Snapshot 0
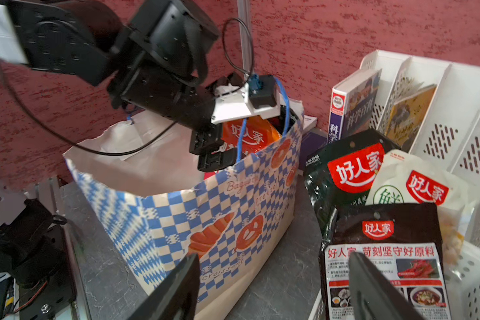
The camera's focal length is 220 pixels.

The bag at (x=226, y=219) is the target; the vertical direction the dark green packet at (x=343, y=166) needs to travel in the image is down.
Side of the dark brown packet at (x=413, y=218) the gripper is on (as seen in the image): left
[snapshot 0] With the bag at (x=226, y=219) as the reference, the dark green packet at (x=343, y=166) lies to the right in the picture.
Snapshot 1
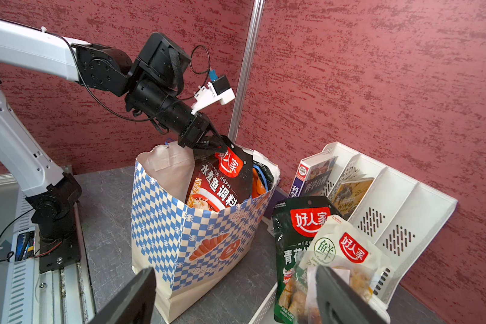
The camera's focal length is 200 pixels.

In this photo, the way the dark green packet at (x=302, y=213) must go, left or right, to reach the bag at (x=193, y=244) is left.
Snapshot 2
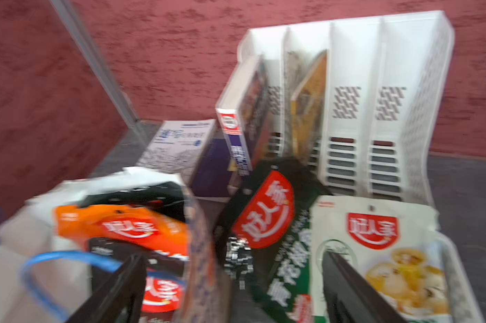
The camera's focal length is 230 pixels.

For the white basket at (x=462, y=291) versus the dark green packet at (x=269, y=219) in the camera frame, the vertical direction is down.
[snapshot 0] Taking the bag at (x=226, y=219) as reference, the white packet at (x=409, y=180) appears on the right side in the photo.
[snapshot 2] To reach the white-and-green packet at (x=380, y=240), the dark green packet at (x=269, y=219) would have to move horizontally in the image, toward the right.
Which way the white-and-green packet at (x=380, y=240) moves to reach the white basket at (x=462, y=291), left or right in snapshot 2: right.
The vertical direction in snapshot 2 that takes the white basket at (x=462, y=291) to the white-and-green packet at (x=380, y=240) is up.
